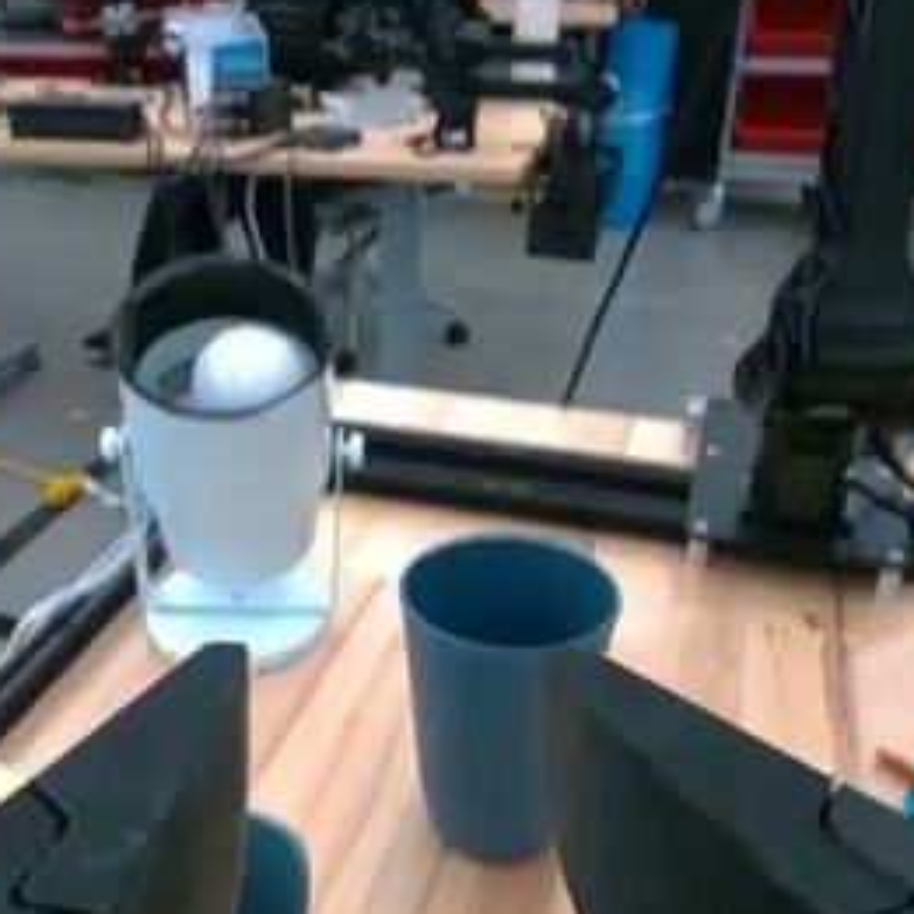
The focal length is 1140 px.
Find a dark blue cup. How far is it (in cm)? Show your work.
Location: (509, 600)
Edges: (509, 537), (509, 859)
Size in the image = 859 - 537 = 322 px
Real size ≈ 13.4 cm
Distance = focal length * real size / size in the image = 1140 * 13.4 / 322 = 47.4 cm
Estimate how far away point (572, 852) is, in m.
0.10
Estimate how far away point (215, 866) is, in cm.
8.9
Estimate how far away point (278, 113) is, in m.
2.15
